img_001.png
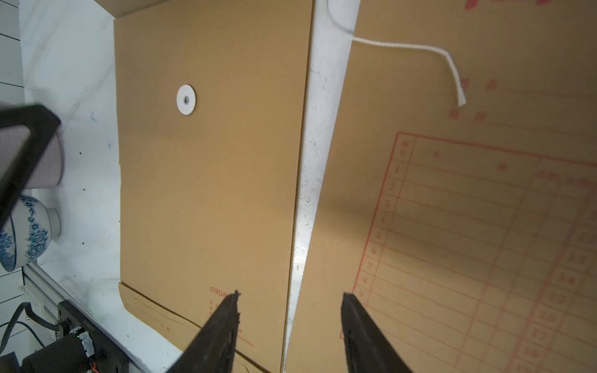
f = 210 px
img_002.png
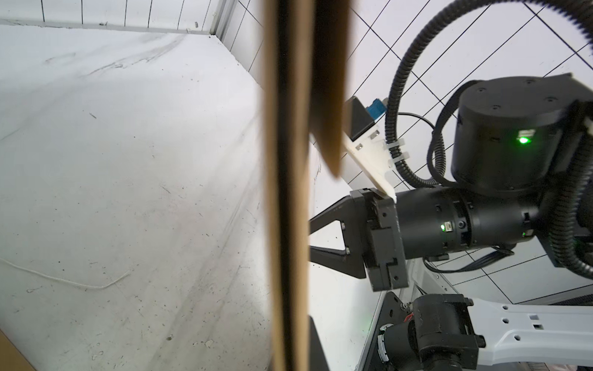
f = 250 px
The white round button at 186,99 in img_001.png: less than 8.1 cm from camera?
no

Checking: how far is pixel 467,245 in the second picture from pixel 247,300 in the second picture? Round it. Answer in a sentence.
My estimate is 26 cm.

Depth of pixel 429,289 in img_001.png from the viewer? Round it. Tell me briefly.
Close to 13 cm.

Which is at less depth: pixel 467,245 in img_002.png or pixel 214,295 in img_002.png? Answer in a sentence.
Pixel 467,245 in img_002.png is closer.

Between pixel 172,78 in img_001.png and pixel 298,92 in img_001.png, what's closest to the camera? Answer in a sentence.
That would be pixel 298,92 in img_001.png.

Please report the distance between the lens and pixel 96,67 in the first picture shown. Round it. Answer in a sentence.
The camera is 27 cm from pixel 96,67 in the first picture shown.

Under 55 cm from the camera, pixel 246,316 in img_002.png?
yes

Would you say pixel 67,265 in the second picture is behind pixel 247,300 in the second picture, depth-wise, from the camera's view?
no

